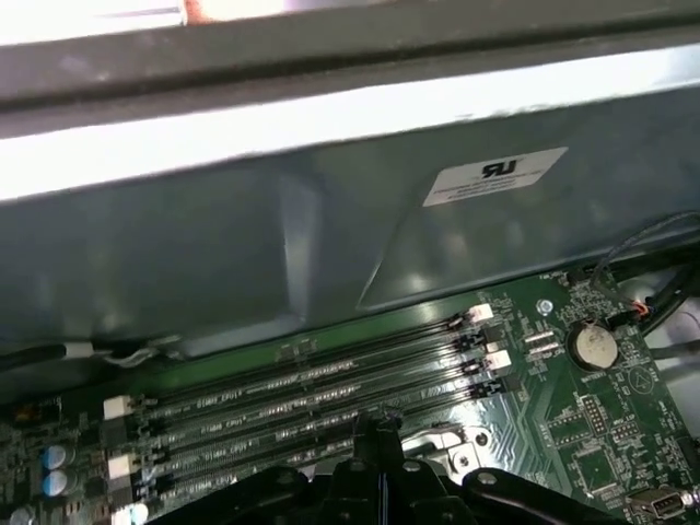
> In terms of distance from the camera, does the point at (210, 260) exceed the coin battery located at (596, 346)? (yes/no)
no
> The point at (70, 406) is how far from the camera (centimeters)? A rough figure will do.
17 centimeters
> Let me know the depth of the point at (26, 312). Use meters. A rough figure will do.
0.10 meters
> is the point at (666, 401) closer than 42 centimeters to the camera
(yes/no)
yes
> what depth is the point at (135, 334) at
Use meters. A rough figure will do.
0.14 meters
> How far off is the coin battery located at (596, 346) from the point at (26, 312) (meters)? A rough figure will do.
0.22 meters
